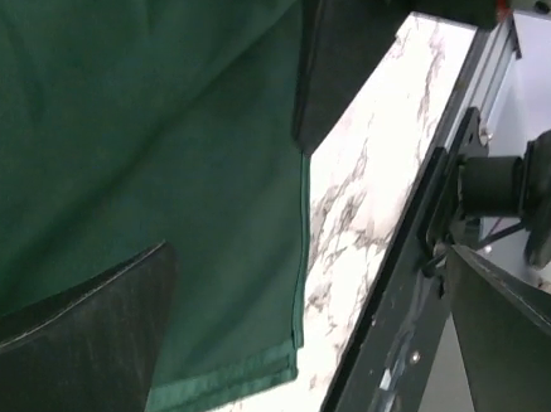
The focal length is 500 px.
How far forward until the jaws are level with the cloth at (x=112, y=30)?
0.095 m
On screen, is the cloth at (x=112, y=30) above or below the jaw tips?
above
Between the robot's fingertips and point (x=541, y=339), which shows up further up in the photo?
the robot's fingertips
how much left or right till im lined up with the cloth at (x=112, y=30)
left: 0.079 m
